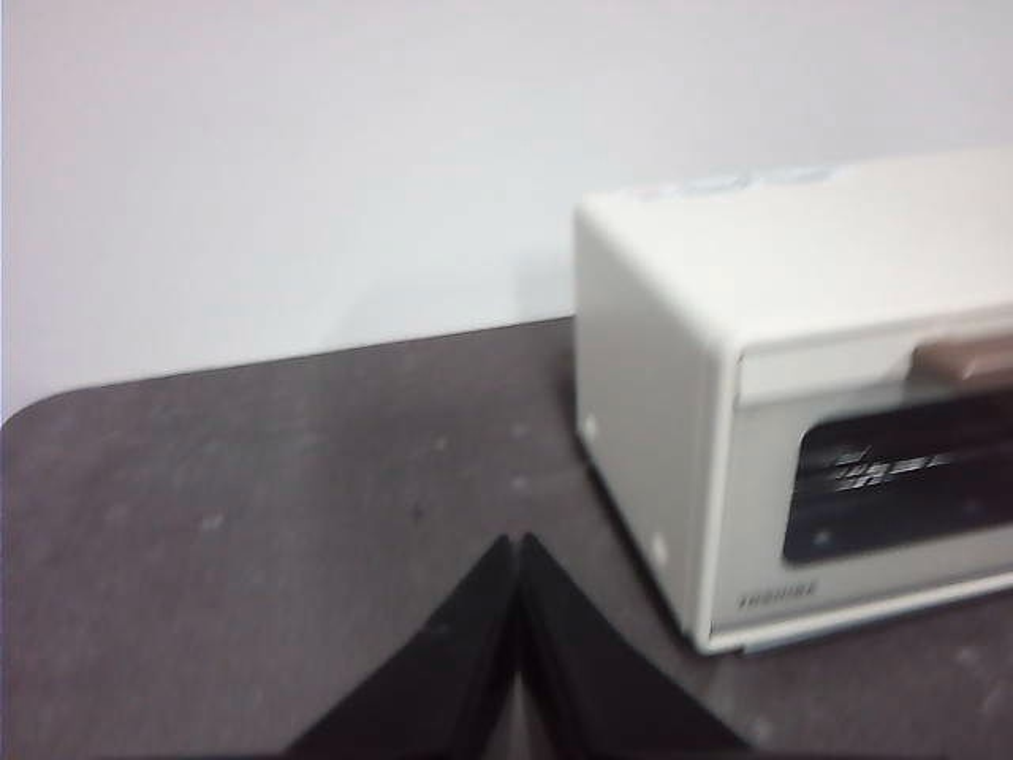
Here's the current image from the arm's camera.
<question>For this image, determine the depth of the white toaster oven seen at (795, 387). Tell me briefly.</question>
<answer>The white toaster oven seen at (795, 387) has a depth from the camera of 28.4 cm.</answer>
